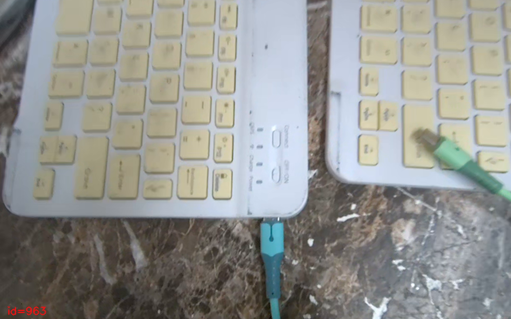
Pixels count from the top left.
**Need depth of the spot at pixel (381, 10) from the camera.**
147 millimeters

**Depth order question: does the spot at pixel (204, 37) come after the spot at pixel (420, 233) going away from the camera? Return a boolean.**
true

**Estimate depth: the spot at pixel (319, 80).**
148 millimeters

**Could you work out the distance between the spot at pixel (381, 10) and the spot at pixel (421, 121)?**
58 millimeters

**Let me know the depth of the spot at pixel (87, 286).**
138 millimeters

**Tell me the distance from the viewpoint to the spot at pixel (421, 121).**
132 millimeters

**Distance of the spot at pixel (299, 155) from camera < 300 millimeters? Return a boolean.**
true

